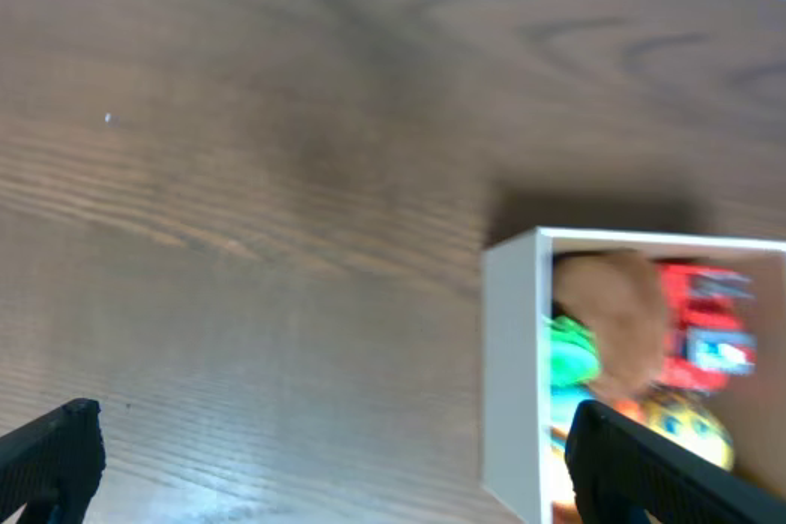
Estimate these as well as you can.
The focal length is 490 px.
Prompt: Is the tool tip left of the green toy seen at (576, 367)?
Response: yes

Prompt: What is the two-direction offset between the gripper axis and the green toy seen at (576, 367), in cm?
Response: right: 16.4 centimeters / down: 13.6 centimeters

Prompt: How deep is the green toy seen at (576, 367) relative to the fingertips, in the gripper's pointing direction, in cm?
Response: approximately 18.5 centimeters

